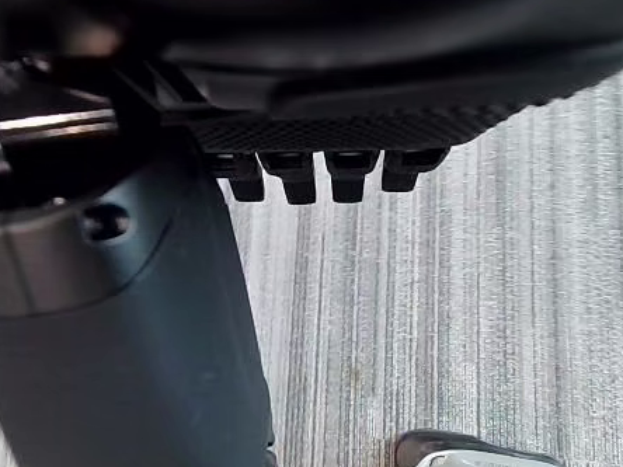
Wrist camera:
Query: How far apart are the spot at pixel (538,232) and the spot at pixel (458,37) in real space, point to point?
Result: 53.8 centimeters.
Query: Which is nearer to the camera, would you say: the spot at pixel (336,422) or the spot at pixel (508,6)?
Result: The spot at pixel (508,6).
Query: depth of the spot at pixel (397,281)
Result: 54.1 centimeters.
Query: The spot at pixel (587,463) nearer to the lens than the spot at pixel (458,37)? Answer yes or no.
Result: No.
